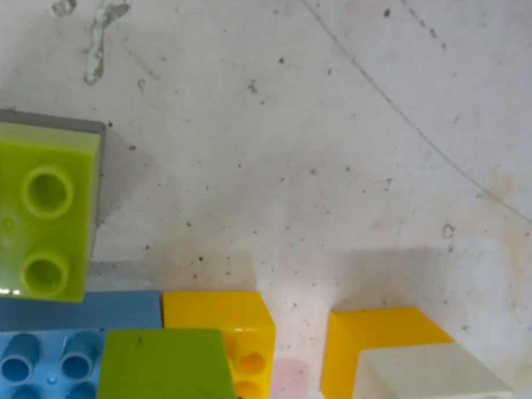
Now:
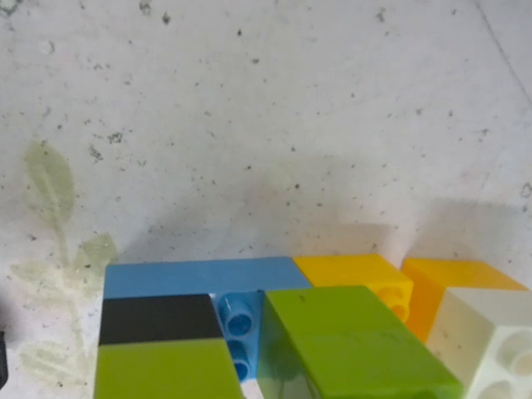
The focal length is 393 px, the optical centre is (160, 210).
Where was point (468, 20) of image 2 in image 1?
[346, 77]
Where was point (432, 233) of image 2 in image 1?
[354, 285]
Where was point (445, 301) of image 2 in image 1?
[360, 365]
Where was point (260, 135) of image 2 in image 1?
[152, 216]
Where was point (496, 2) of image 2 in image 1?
[372, 55]
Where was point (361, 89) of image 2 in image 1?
[248, 158]
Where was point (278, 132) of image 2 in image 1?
[170, 210]
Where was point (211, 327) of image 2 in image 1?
moved
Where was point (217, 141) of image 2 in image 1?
[110, 227]
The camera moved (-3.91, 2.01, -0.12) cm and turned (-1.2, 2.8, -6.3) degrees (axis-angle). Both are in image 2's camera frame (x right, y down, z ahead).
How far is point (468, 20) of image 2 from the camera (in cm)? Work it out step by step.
Same point in image 1: (346, 77)
Lens distortion: small, but non-square pixels can throw off triangulation
Depth ≈ 11.5 cm
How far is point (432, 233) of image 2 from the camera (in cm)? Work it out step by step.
Same point in image 1: (354, 285)
Lens distortion: small
Corrected for the turn = (354, 285) rotated by (1.2, -2.8, 6.3) degrees = (321, 294)
Shift in x = 321 − 432 = -111 px
Pixels from centre = 321 − 160 = 161 px
Depth = (focal length × move right − pixels from centre × move ahead) / shift = (393 × (-3.91) − 161 × (-0.12)) / (-111) = (-1536.63 − (-19.32)) / (-111) = -1517.31 / (-111) = 13.7 cm
